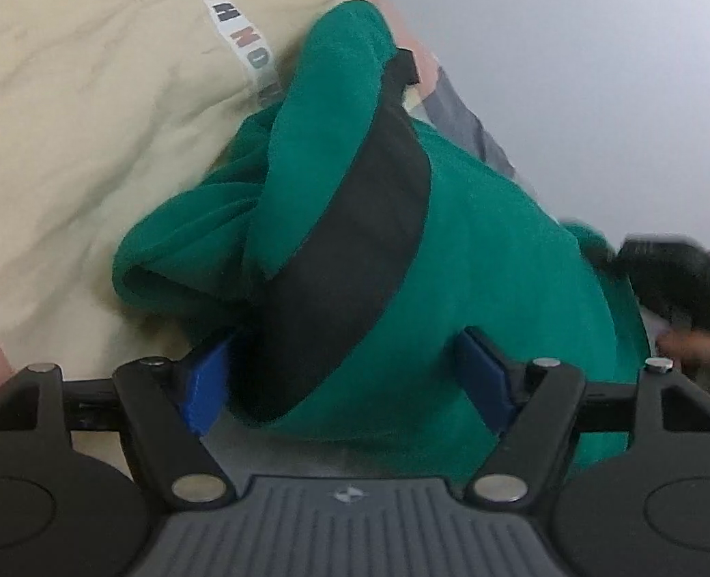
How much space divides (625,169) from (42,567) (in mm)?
1665

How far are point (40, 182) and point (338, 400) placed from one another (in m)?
0.12

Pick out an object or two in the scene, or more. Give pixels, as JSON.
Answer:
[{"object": "green garment", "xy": [489, 267]}]

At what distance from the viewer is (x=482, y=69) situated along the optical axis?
1.33 metres

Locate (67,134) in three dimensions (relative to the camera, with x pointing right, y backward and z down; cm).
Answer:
(-10.5, -16.0, -5.3)

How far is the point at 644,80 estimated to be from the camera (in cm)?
122.1

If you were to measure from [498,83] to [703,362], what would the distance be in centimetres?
125.7

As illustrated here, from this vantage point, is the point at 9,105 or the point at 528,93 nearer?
the point at 9,105

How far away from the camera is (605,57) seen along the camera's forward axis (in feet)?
3.97

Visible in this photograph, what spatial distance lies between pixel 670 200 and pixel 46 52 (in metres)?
1.72

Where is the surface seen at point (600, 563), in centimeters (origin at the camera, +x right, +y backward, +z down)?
(2.9, -5.0, 3.4)

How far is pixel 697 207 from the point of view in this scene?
1.42 metres

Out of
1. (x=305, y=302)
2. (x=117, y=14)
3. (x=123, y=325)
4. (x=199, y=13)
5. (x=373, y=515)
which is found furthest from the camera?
(x=199, y=13)

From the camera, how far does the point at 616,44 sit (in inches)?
46.44

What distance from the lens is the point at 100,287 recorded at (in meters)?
0.16

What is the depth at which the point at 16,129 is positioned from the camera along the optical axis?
5.67 inches

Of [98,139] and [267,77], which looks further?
[267,77]

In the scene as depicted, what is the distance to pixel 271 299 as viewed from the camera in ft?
0.43
